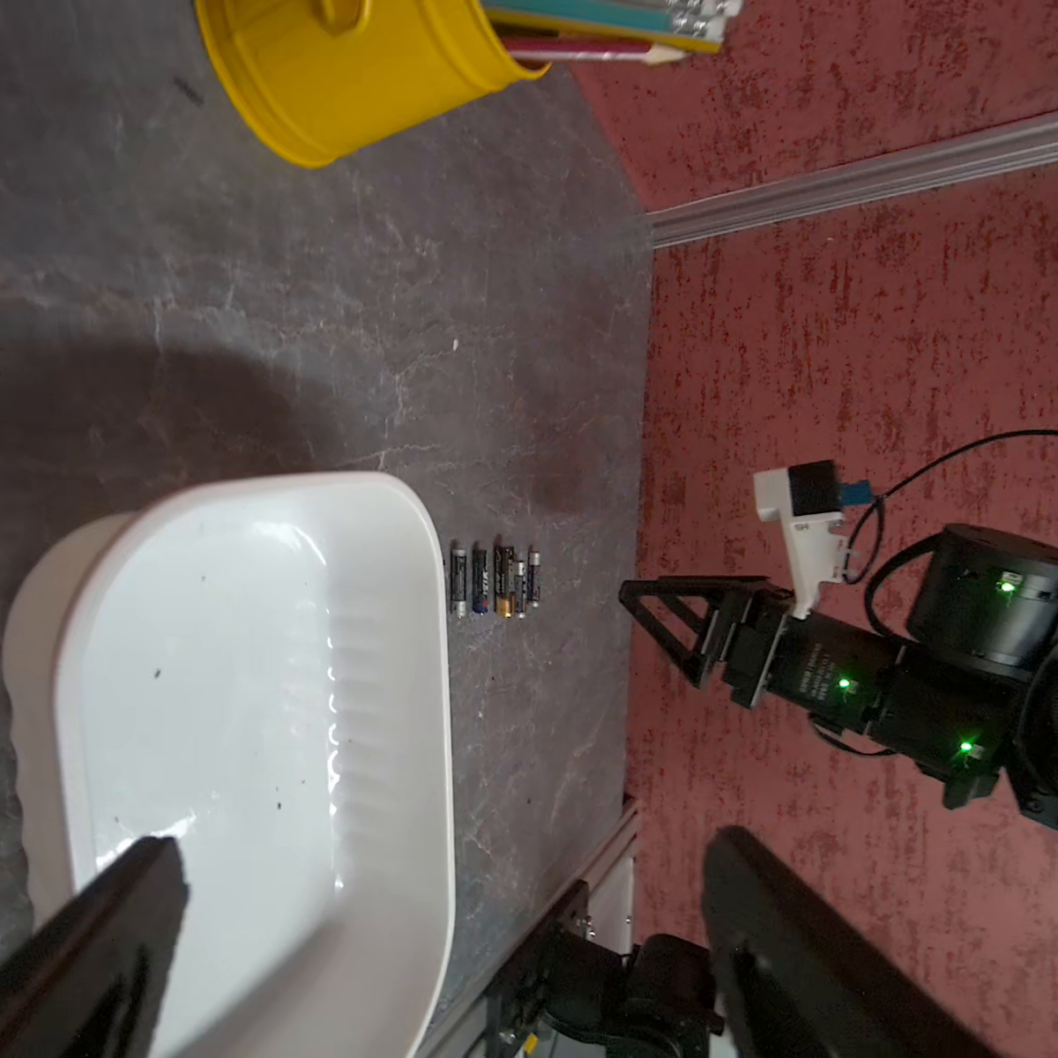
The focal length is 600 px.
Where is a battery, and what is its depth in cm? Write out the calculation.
Position in the image: (461, 578)
Edge pixels: (458, 546), (458, 615)
Size in the image = 615 - 546 = 69 px
Physical size ≈ 4.4 cm
Distance from the camera = focal length * physical size / size in the image = 600 * 4.4 / 69 = 38.3 cm
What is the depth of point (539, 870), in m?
0.54
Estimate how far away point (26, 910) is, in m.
0.19
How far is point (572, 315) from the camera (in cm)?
56.1
